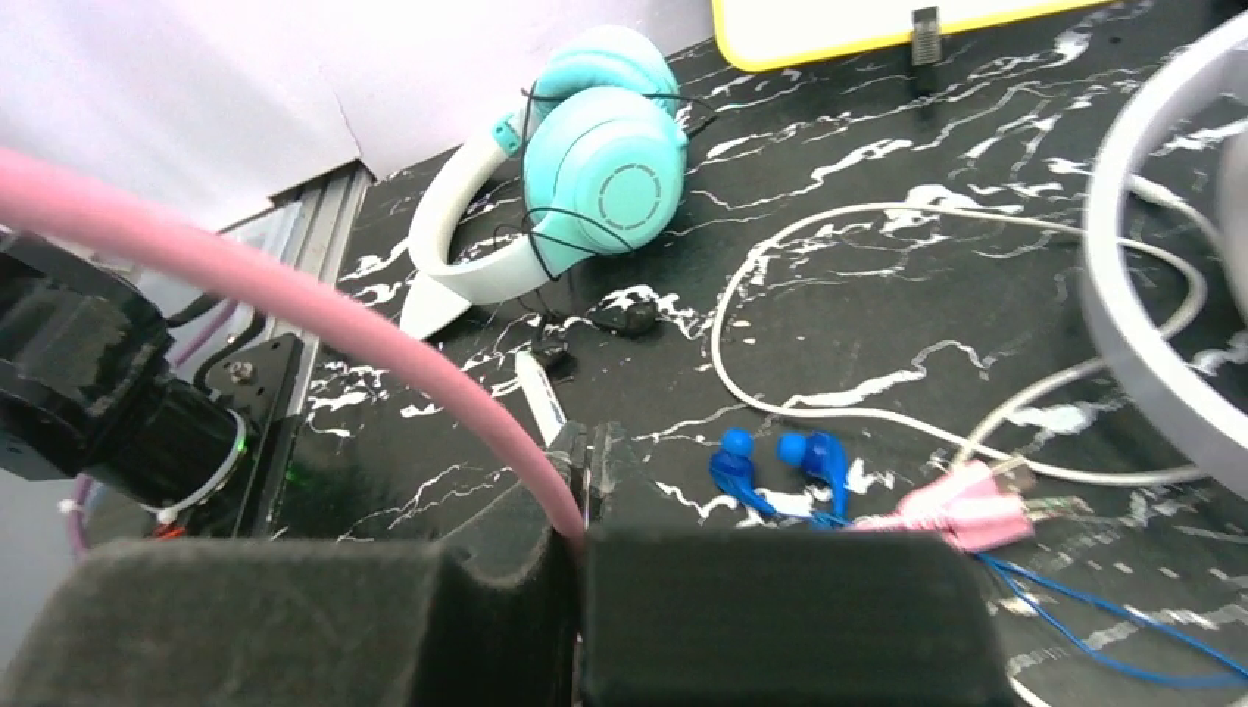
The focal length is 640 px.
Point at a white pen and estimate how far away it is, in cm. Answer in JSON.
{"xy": [534, 382], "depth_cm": 30.9}
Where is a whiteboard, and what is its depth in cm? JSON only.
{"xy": [773, 33], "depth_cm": 37.9}
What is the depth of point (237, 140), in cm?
53.5
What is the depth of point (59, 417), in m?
0.26
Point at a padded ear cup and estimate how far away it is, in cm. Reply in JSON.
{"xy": [604, 161], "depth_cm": 30.4}
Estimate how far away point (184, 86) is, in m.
0.50
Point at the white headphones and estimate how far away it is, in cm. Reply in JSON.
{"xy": [1198, 419], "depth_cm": 17.0}
